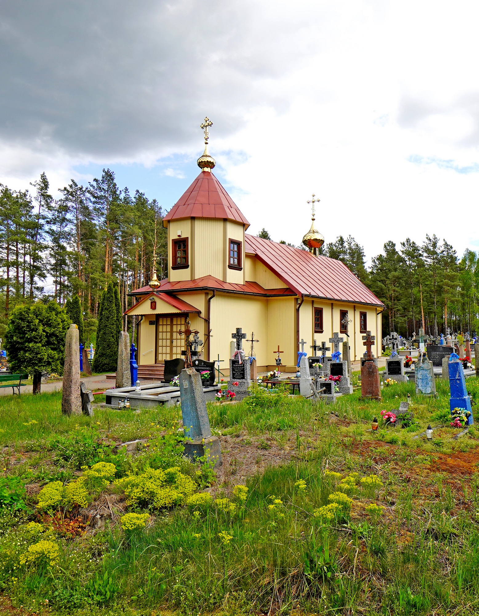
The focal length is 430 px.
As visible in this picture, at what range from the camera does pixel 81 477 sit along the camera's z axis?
4656 mm

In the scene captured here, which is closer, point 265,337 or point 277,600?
point 277,600

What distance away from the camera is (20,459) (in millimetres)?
5793

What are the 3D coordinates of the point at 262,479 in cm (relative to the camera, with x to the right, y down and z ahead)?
(25, 187, 468)

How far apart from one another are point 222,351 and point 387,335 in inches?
1581

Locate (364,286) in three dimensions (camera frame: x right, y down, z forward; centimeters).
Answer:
(838, -141, 2878)

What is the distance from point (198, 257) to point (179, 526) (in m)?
15.4

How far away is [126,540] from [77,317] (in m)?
20.8

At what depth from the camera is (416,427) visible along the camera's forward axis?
753 cm

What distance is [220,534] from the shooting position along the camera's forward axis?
3.41 m

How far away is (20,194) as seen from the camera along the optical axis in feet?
110

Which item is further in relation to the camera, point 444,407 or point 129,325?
point 129,325

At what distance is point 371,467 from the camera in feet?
17.3

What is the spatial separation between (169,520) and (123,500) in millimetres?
872

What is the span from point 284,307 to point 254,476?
1570 centimetres

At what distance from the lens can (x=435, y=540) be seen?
3549 millimetres

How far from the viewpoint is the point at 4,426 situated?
25.3 ft

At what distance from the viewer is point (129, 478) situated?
4.39 meters

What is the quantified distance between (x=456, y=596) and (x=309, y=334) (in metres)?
17.9

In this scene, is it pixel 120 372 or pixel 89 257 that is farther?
pixel 89 257

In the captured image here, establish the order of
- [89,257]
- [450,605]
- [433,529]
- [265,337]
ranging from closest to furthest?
[450,605] < [433,529] < [265,337] < [89,257]

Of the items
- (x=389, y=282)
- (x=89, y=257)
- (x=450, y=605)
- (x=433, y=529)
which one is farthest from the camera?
(x=389, y=282)

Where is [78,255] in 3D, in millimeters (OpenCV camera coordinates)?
(-11055, -3618, 29484)
